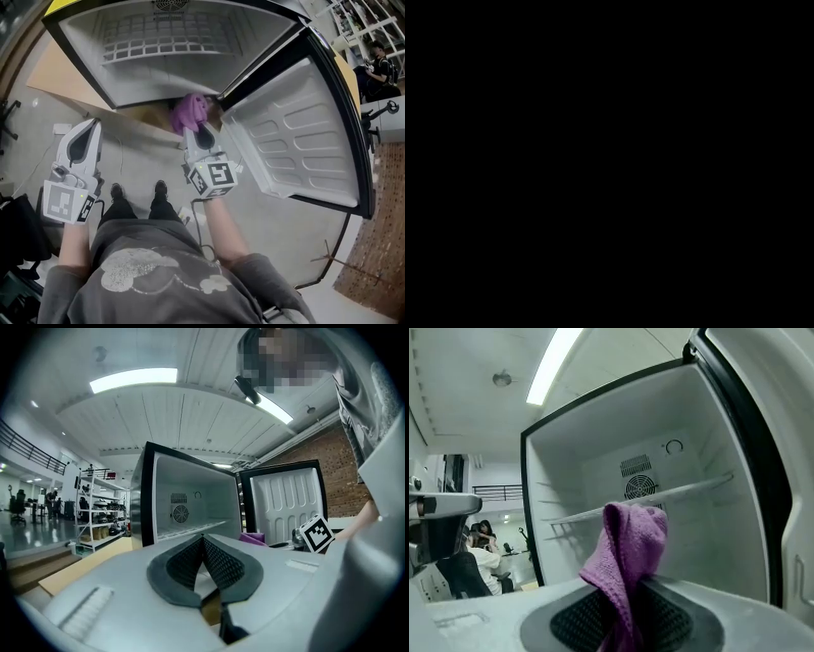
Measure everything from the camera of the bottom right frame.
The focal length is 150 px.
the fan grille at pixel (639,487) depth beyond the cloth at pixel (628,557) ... 13.3 inches.
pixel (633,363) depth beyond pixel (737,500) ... 58.4 inches.
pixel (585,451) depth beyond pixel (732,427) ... 10.6 inches.
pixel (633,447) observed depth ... 17.8 inches.
